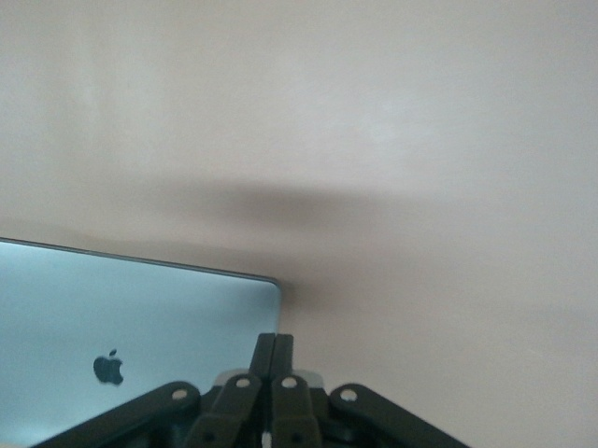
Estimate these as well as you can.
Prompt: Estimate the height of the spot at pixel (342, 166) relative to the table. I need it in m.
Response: 0.000

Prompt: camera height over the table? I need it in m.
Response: 0.302

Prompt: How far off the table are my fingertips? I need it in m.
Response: 0.152

